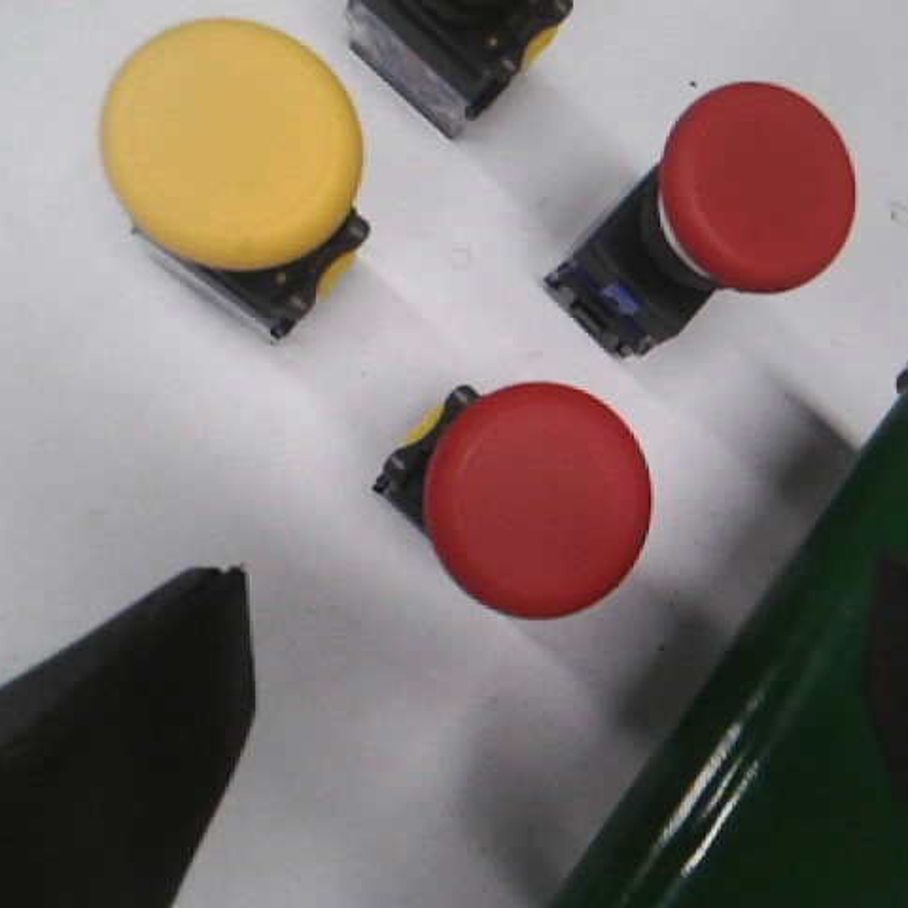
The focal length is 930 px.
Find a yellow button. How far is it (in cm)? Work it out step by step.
Location: (231, 139)
Opposite edges: (144, 231), (318, 57)
Apparent size = sqrt((318 - 144)^2 + (231 - 57)^2) = 246 px
Actual size ≈ 3.9 cm
Distance from the camera = focal length * actual size / apparent size = 930 * 3.9 / 246 = 14.7 cm
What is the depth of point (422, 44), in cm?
19.8
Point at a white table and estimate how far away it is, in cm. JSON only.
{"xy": [65, 492], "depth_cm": 19.9}
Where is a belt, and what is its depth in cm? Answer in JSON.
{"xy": [861, 755], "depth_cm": 16.9}
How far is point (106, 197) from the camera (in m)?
0.21
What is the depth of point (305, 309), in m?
0.18
